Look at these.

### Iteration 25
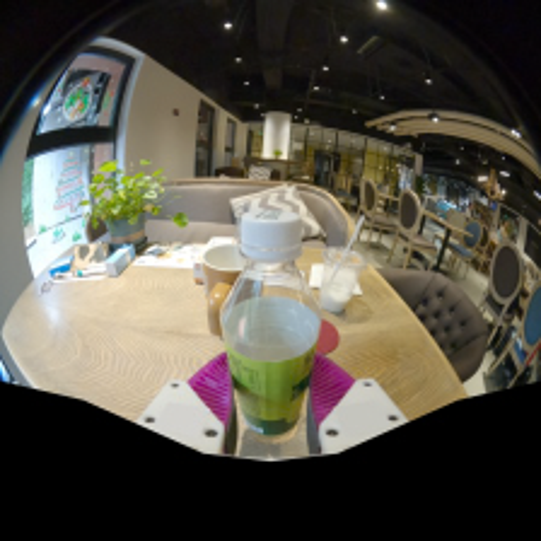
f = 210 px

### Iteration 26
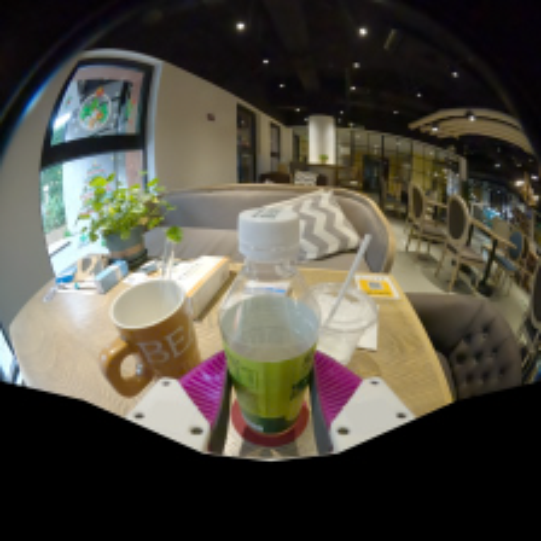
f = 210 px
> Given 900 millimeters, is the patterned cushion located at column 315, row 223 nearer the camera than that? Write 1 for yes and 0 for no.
0
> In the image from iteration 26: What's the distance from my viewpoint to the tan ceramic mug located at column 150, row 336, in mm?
It's roughly 161 millimeters from the lens.
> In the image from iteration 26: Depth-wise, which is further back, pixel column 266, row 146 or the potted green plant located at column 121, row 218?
The more distant is pixel column 266, row 146.
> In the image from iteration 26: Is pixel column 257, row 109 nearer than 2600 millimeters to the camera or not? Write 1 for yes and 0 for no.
0
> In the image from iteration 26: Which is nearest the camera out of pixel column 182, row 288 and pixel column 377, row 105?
Pixel column 182, row 288, I think.
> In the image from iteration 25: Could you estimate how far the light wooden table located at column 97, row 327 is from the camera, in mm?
Looks like 276 millimeters.
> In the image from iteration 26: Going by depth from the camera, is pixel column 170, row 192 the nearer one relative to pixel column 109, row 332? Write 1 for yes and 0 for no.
0
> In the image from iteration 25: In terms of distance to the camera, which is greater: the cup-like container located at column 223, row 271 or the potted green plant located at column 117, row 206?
The potted green plant is further.
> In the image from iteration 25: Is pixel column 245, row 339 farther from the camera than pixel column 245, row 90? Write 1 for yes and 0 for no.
0
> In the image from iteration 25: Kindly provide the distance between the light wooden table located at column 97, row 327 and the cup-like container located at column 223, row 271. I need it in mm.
It comes to 285 millimeters.
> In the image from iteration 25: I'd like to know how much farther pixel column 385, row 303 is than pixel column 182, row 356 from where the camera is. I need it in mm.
by 167 millimeters
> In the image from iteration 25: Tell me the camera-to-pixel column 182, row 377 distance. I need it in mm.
Its depth is about 239 millimeters.
